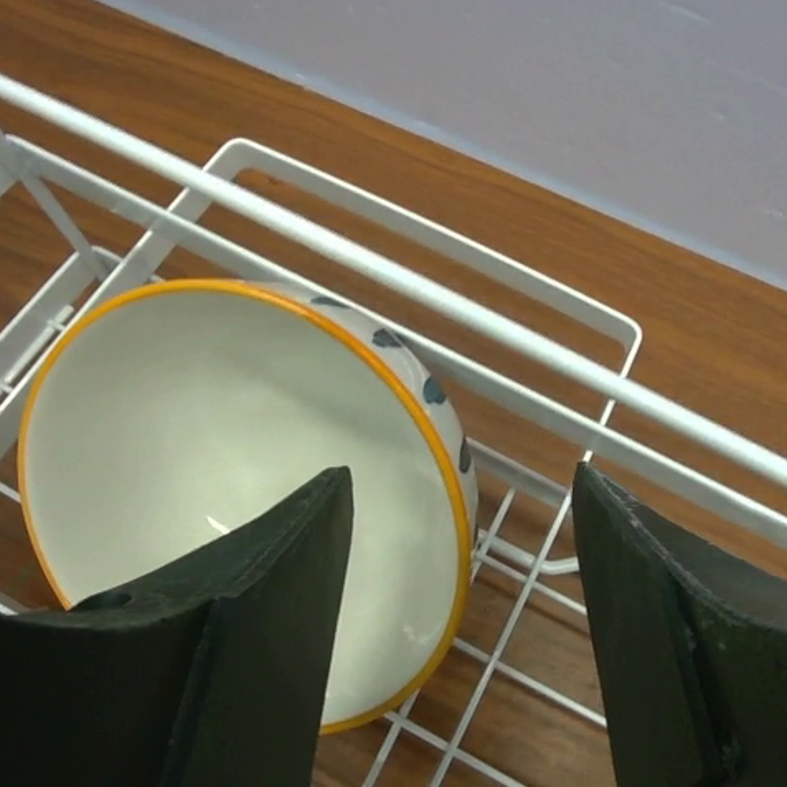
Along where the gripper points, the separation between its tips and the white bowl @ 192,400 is 23 mm.
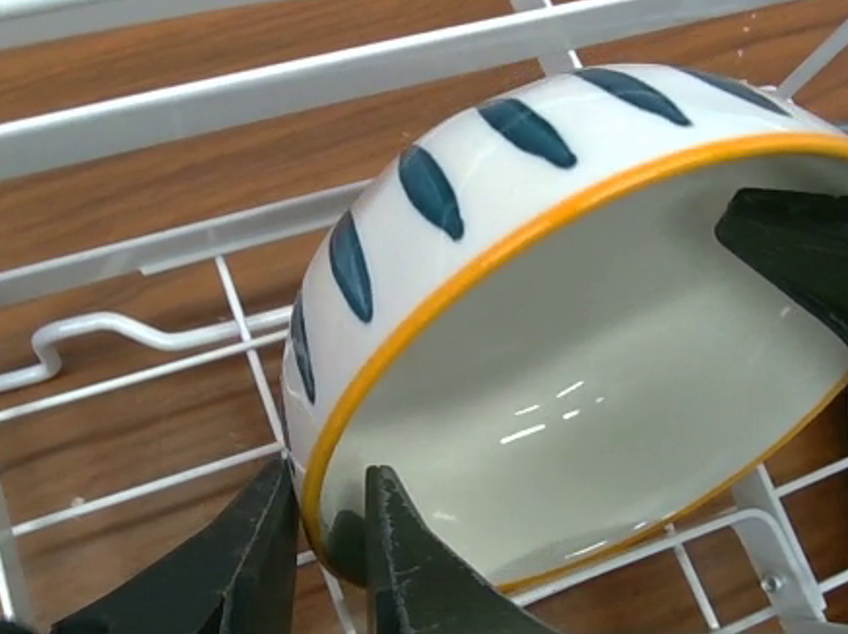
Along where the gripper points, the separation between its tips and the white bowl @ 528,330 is 26 mm.
